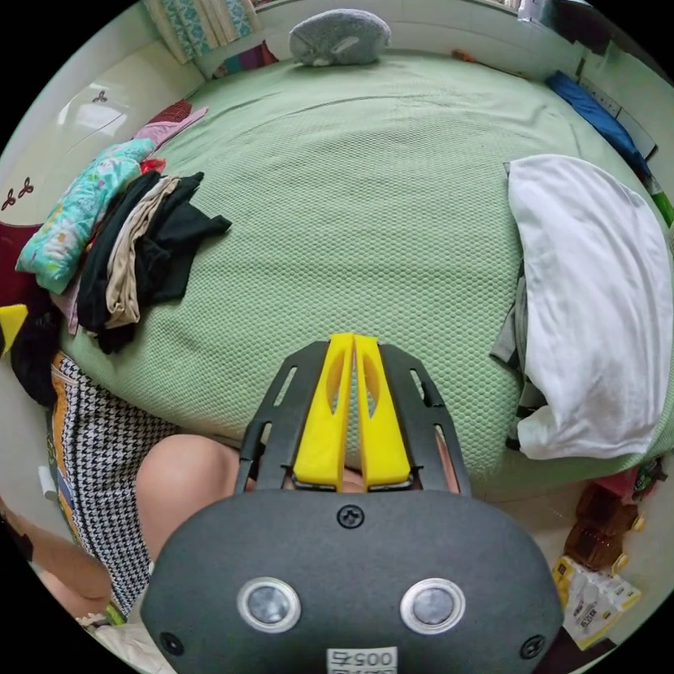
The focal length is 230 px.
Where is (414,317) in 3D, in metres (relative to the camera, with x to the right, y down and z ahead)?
(0.092, -0.024, 0.259)

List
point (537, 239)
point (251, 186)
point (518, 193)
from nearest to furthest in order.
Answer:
point (537, 239)
point (518, 193)
point (251, 186)

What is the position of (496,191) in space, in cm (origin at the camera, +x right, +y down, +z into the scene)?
(25.0, -23.8, 26.2)

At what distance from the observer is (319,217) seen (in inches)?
12.59

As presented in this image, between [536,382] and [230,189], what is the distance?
57.0 cm

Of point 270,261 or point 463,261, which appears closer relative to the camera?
point 463,261

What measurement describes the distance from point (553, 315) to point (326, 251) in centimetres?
28.6

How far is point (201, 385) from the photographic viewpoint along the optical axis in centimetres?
31.4

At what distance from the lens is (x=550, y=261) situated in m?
0.161

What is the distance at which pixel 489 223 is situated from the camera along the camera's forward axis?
25.4 cm

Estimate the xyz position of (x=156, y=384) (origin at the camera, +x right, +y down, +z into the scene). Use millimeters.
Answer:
(-342, 86, 345)

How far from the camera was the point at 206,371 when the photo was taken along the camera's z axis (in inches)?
12.33

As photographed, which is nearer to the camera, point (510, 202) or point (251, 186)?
point (510, 202)

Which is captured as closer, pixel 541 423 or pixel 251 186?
pixel 541 423

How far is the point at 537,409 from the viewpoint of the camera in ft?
0.525

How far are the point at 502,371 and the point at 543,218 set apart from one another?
0.634 ft

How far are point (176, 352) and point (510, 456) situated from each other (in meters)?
0.526

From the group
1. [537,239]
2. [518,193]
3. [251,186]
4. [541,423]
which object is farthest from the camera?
[251,186]

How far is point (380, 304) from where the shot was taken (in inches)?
10.76

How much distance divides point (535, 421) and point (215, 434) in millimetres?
437

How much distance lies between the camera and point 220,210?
36.8 cm

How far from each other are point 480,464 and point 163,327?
54.6cm

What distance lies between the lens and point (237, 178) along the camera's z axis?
37.9 centimetres
